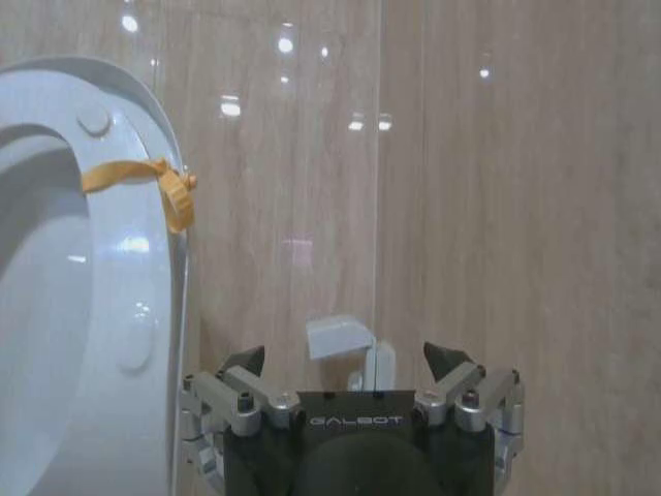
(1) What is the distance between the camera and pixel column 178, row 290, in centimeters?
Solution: 31.6 centimeters
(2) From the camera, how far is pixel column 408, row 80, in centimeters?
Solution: 61.9 centimeters
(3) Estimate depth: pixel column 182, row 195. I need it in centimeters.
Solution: 33.0 centimeters
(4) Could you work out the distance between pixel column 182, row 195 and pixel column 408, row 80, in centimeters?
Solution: 45.5 centimeters
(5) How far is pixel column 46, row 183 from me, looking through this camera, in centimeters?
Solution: 39.5 centimeters
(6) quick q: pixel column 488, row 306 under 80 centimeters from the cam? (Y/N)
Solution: Y
